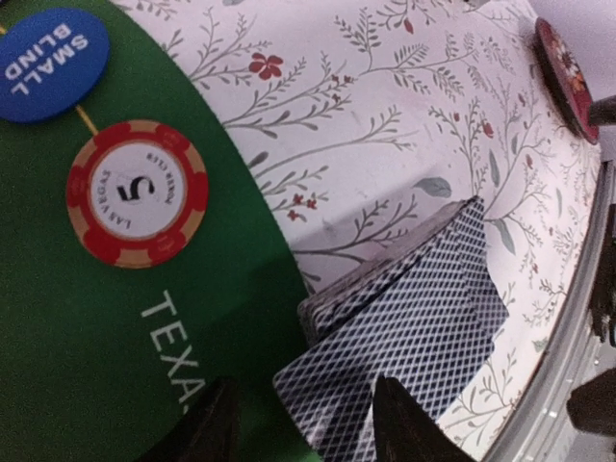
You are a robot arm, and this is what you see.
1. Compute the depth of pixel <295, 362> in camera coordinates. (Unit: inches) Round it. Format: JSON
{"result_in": 3}
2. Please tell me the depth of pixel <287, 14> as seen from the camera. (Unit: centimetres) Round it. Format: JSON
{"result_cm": 13}
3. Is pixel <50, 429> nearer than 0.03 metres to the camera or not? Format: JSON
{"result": false}
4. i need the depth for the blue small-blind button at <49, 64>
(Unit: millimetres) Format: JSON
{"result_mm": 76}
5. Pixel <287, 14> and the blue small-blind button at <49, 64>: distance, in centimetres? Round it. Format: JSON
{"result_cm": 10}
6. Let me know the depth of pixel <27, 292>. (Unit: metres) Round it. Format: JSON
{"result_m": 0.07}
